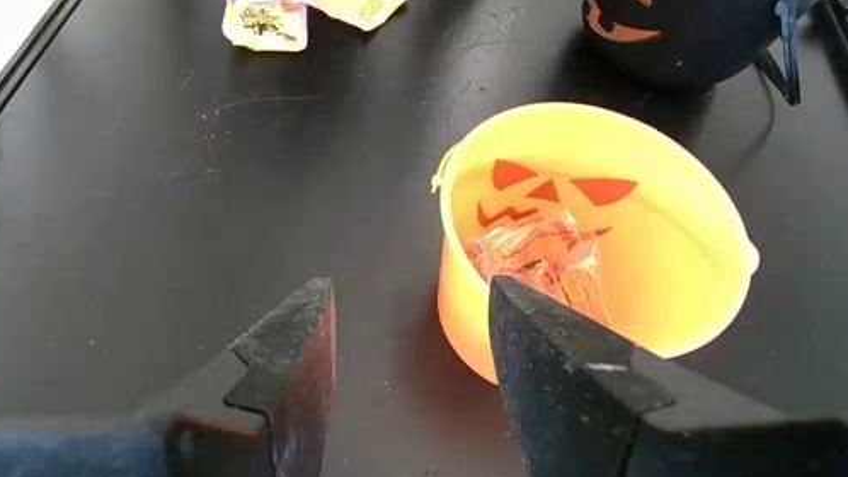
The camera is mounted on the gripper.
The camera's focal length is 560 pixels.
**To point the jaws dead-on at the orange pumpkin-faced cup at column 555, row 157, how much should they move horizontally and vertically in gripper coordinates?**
Move the gripper 10.6 cm right and 2.6 cm down.

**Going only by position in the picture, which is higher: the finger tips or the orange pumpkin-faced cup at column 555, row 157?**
The orange pumpkin-faced cup at column 555, row 157 is higher in the picture.

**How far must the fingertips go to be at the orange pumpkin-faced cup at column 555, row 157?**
Something like 24.8 cm.

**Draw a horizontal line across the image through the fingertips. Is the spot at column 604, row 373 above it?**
No.

